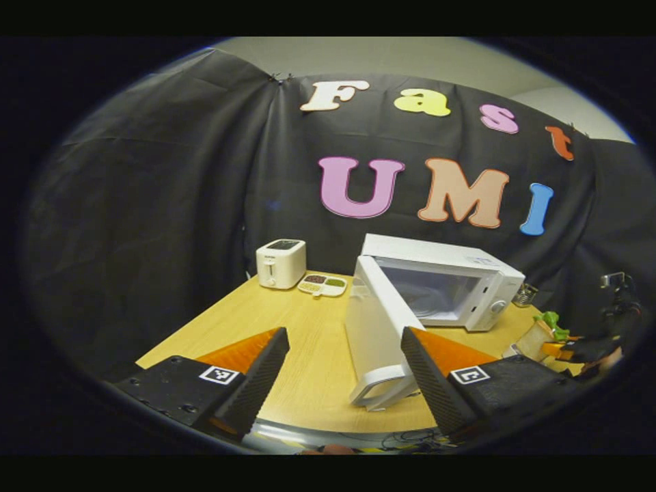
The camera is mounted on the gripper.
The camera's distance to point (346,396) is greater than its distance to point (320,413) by 4.3 cm.
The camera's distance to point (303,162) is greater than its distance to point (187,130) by 27.4 cm.
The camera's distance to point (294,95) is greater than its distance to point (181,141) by 18.6 cm.
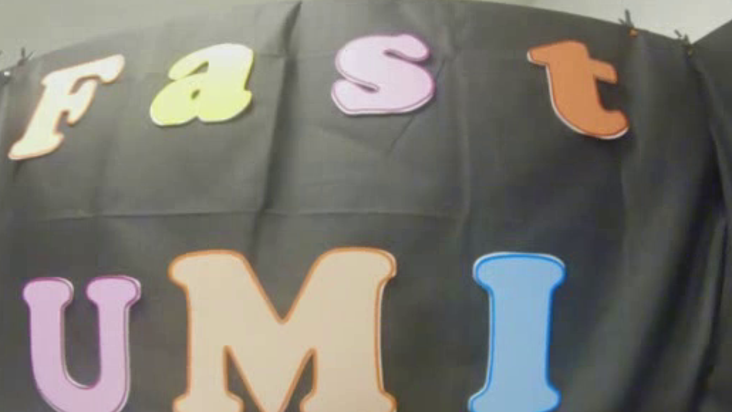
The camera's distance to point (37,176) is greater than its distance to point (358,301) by 12.0 cm.
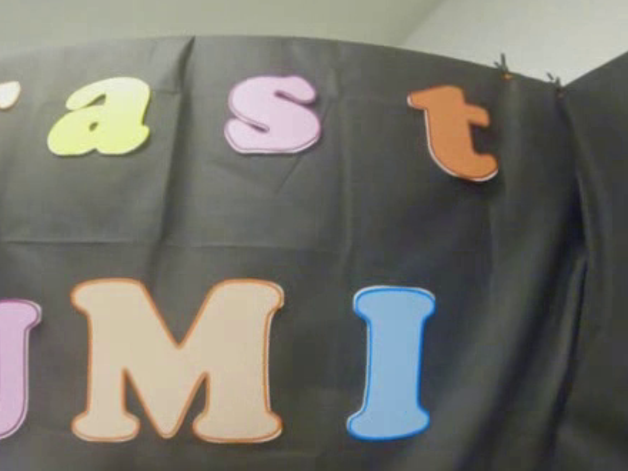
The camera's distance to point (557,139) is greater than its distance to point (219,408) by 29.5 cm.
